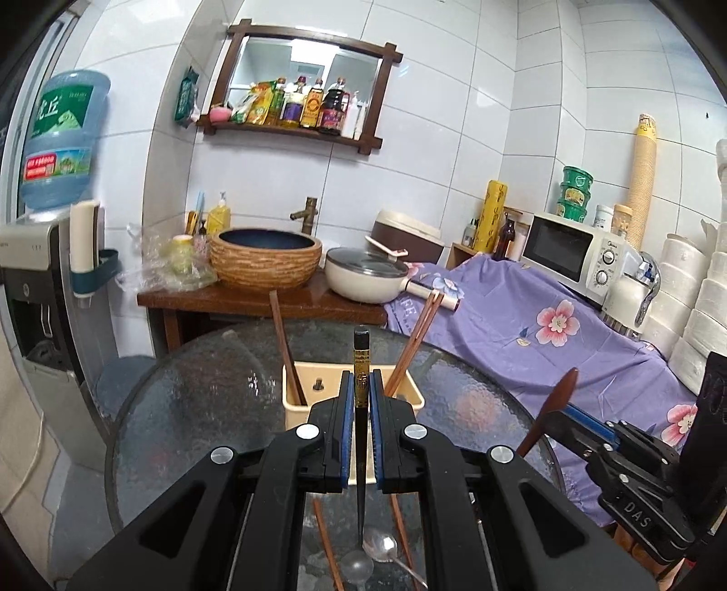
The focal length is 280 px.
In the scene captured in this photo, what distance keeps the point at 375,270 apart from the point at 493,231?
2.318 feet

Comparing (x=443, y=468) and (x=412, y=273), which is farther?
(x=412, y=273)

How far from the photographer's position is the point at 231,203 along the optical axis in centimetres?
101.9

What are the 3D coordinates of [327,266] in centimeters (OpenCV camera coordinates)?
(-11.6, -13.0, 89.9)

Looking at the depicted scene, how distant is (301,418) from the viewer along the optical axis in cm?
24.3

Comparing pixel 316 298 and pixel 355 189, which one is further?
pixel 355 189

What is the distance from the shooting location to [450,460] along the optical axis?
0.066m

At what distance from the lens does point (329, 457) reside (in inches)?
2.81

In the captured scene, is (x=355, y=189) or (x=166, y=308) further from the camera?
(x=355, y=189)

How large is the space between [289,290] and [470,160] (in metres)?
1.100

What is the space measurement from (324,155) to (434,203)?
0.571 metres

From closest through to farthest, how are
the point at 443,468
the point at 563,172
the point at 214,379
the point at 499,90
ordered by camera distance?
the point at 443,468 < the point at 214,379 < the point at 563,172 < the point at 499,90

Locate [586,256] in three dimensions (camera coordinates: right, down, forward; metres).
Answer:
(0.777, -0.172, 0.727)

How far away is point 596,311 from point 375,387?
37.37 inches

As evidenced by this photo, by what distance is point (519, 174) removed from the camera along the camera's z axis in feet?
3.750

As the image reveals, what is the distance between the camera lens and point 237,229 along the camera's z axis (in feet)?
3.128

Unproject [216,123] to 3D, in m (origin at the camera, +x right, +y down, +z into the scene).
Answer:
(-0.564, -0.699, 0.791)

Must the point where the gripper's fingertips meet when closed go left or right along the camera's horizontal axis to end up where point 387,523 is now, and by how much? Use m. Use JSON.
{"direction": "right", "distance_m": 0.031}

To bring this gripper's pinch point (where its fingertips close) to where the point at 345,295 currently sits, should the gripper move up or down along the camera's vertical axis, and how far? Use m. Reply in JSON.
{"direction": "up", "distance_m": 0.068}

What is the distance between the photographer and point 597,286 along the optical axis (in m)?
0.692

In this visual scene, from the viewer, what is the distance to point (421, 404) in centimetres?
27.4

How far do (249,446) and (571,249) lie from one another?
112.2 centimetres

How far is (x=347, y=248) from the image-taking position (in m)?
1.009

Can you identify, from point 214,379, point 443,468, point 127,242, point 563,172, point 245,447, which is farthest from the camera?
point 563,172

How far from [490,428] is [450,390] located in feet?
0.414

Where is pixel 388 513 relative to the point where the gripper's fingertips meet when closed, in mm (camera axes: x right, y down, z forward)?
(32, 230, 154)

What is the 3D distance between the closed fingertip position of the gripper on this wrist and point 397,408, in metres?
0.039
